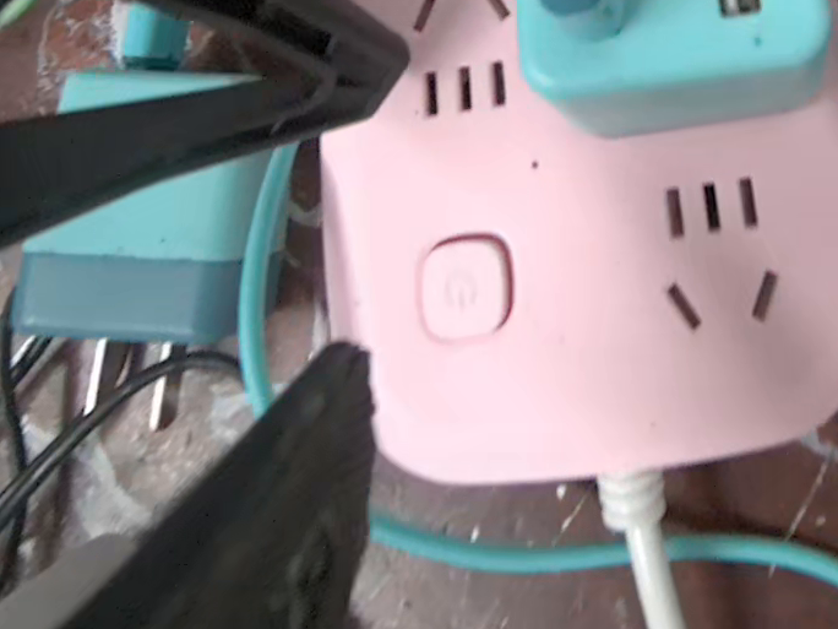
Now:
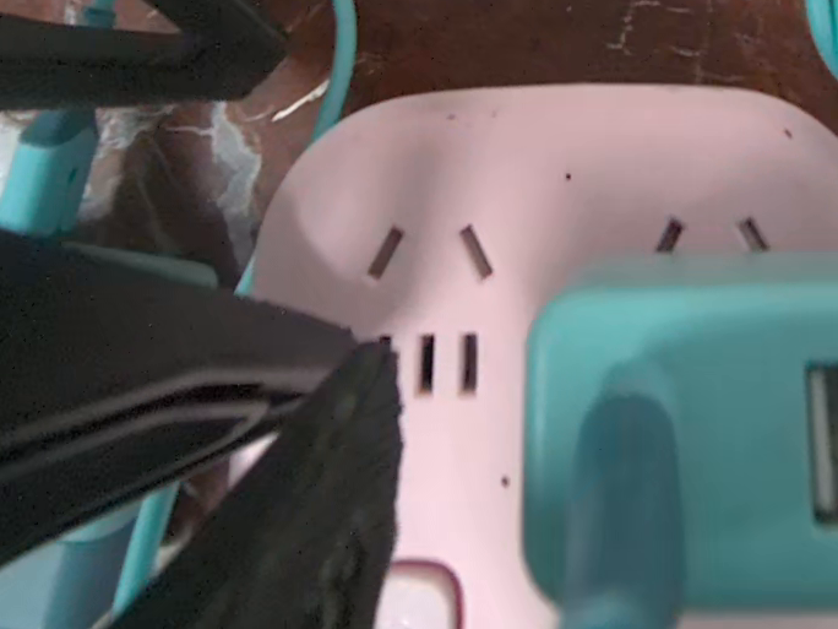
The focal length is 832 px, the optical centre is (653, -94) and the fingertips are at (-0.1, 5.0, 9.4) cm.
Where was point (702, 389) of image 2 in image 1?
out of view
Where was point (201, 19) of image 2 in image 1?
out of view
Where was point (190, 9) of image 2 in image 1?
out of view
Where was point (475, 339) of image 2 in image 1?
[501, 64]
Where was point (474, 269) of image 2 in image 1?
[495, 13]
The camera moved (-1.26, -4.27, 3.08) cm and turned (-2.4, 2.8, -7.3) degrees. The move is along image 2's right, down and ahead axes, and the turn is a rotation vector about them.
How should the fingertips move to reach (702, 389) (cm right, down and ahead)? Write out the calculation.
In image 1: out of view, so can't triangulate
Depth by eye ≈ 7.7 cm
Right of the camera ≈ 0.5 cm
Down from the camera ≈ 4.2 cm
From the fingertips = (right, down, depth) - fingertips = (0.5, 4.2, 7.7) - (-0.1, 5.0, 9.4) = (0.6, -0.8, -1.7) cm
Is that point where the fingertips would close? maybe
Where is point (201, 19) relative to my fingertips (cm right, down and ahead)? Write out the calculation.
In image 1: out of view, so can't triangulate
Depth by eye ≈ 13.1 cm
Right of the camera = (x - centre x) · depth / focal length = (201 - 653) · 13.1 / 832 = -7.1 cm
Down from the camera = (y - centre y) · depth / focal length = (19 - (-94)) · 13.1 / 832 = 1.8 cm
From the fingertips = (right, down, depth) - fingertips = (-7.1, 1.8, 13.1) - (-0.1, 5.0, 9.4) = (-7.0, -3.2, 3.7) cm
Is that point where the fingertips would close? no
